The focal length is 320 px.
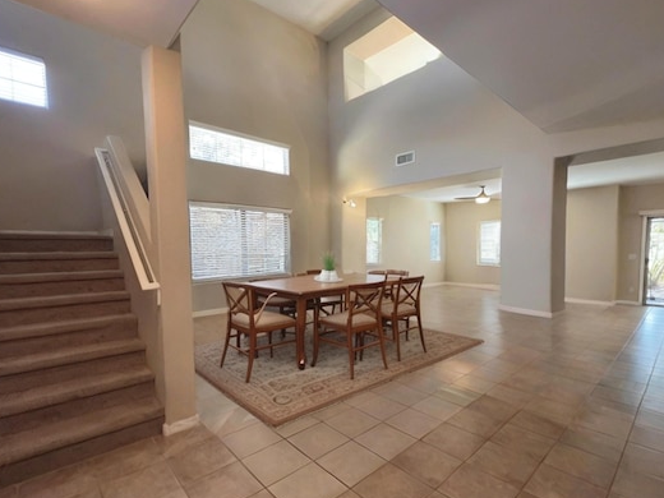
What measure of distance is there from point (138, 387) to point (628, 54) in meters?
4.34

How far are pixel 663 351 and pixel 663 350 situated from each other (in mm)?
63

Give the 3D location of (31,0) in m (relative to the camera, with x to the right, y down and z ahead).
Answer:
(-1.48, -1.22, 1.77)

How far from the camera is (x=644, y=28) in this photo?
221cm

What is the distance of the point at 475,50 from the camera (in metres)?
2.64

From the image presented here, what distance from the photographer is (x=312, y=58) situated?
24.6 ft

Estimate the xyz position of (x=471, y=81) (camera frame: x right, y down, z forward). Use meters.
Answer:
(2.27, -2.67, 5.27)

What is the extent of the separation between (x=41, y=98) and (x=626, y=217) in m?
10.2

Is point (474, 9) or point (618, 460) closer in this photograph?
point (618, 460)

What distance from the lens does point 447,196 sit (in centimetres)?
849

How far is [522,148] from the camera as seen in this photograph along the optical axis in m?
4.82

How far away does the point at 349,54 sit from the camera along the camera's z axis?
7.53 metres

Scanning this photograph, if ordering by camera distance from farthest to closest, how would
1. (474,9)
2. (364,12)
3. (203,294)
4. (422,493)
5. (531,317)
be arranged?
1. (364,12)
2. (203,294)
3. (531,317)
4. (474,9)
5. (422,493)

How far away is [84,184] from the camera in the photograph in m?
4.52

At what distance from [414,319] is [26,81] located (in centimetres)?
610

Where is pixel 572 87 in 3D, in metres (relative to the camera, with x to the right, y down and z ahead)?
(2.31, -1.53, 3.08)

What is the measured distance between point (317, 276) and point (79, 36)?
4.50 meters

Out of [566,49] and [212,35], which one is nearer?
[566,49]

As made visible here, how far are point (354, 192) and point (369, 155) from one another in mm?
824

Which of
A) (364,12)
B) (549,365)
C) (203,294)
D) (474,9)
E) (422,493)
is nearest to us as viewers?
(422,493)

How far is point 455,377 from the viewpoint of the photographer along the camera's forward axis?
8.89ft

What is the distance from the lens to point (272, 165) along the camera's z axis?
670 centimetres
